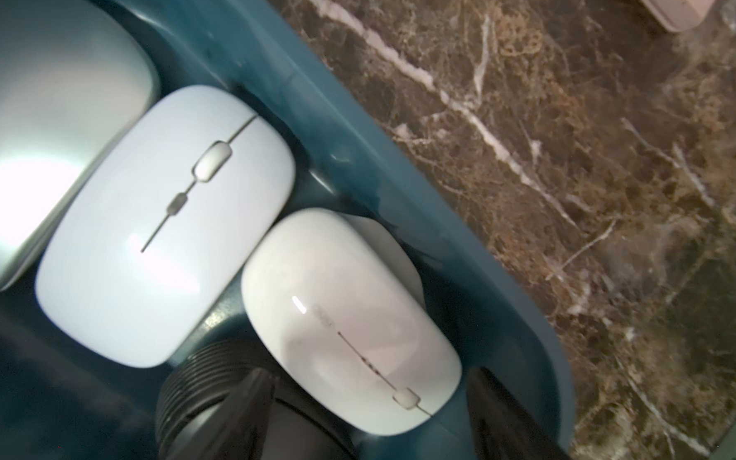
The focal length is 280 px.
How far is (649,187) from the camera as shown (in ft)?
0.525

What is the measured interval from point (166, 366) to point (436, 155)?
0.159 metres

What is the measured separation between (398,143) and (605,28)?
0.405 ft

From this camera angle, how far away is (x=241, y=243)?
0.107 meters

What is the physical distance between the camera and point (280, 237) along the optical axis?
106 mm

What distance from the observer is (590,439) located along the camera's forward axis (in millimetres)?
178

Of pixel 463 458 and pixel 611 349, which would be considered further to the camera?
pixel 611 349

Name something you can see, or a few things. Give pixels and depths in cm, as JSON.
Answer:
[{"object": "off-white mouse", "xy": [351, 321], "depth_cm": 10.5}, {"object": "boxed silver mouse", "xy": [49, 107], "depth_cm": 9.3}, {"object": "boxed white mouse", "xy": [165, 228], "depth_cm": 9.9}]

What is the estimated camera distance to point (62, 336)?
0.393ft

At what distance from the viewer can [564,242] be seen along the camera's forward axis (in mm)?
156

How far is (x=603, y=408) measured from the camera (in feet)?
0.577

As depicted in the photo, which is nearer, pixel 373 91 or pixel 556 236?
pixel 373 91

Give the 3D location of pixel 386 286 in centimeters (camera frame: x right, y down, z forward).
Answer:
(0.7, 2.0, 10.6)

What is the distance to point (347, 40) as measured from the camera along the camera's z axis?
126 mm

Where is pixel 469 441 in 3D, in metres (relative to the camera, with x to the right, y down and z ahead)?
(0.041, 0.081, 0.115)

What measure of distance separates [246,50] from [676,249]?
0.246 meters

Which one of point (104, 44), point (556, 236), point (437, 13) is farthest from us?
point (556, 236)

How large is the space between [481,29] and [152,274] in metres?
0.174
